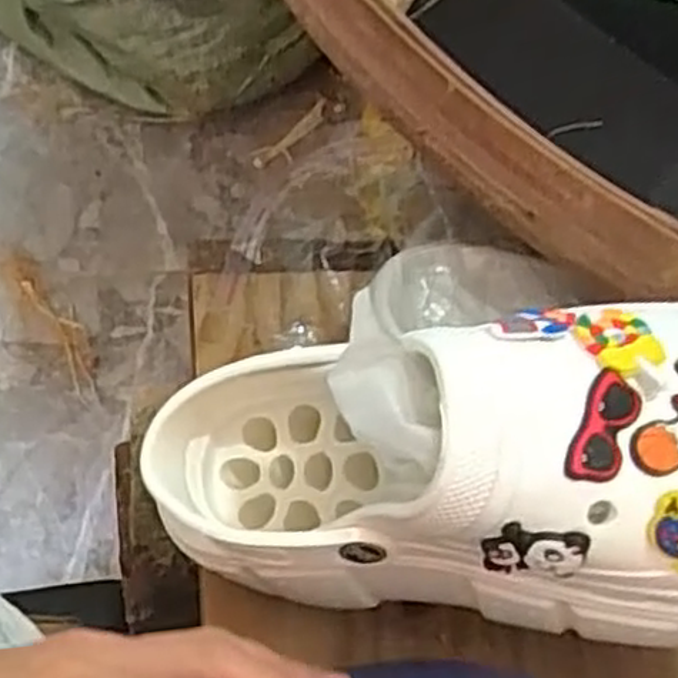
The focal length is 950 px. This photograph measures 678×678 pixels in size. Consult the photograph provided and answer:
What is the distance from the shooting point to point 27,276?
1239 mm

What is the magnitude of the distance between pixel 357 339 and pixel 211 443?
0.11 m

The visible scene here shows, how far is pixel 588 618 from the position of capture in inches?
12.74

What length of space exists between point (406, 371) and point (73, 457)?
2.934 feet

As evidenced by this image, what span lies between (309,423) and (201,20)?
39.76 inches

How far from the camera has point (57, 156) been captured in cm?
138.6

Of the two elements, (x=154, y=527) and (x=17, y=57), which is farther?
(x=17, y=57)

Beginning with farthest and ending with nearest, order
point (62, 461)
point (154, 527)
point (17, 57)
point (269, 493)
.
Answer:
point (17, 57), point (62, 461), point (154, 527), point (269, 493)

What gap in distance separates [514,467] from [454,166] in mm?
178

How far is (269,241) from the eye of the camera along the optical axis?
1.634 feet

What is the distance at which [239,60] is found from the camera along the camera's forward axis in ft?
4.22

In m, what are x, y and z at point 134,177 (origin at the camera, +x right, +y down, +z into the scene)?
(-0.296, -0.231, 1.354)

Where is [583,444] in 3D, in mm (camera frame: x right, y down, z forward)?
(68, 31, 281)

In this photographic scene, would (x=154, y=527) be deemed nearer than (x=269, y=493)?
No

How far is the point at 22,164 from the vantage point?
4.511ft

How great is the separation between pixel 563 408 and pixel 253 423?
0.14 metres

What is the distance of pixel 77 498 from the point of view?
1.08 metres

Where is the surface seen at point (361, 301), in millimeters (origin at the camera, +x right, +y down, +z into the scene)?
(6, -11, 288)

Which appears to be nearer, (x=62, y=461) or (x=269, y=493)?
(x=269, y=493)

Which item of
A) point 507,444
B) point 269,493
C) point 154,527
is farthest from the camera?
point 154,527

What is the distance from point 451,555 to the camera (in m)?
0.32

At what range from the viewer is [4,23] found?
1454mm

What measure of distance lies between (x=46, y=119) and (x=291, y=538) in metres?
1.22
